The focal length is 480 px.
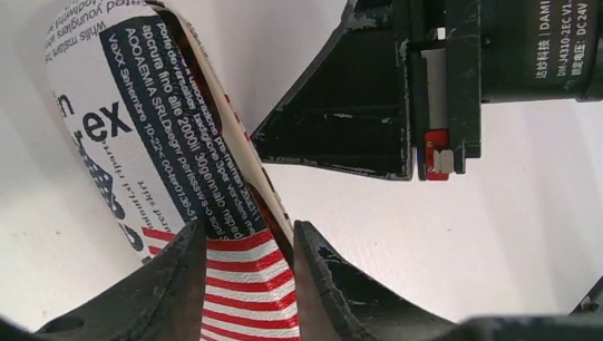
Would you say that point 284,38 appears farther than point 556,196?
No

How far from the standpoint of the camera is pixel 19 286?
17.9 centimetres

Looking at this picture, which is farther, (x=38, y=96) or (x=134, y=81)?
(x=38, y=96)

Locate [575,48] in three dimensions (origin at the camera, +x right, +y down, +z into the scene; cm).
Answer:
(8.6, -3.8, 16.0)

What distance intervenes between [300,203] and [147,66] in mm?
133

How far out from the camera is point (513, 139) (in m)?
0.370

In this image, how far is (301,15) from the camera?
259mm

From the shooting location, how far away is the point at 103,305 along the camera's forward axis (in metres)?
0.080

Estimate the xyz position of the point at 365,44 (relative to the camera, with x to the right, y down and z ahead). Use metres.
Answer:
(0.023, -0.048, 0.185)

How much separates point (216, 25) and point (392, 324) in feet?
0.626

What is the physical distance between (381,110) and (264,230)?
7.5cm

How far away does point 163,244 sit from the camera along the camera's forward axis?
0.534 feet

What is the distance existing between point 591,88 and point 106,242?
19.1 cm

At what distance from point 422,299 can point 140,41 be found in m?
0.245

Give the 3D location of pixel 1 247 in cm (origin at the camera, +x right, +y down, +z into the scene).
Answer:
(-11.7, 3.0, 17.5)

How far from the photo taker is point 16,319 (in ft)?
0.585

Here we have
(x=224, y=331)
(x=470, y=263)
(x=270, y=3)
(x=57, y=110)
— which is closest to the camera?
(x=224, y=331)

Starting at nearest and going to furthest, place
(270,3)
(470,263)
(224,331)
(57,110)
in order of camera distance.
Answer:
1. (224,331)
2. (57,110)
3. (270,3)
4. (470,263)

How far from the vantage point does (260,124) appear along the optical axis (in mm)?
244

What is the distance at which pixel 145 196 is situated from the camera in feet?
0.508

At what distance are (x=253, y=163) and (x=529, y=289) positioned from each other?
0.316 metres

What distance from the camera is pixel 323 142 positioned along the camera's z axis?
21.1 centimetres
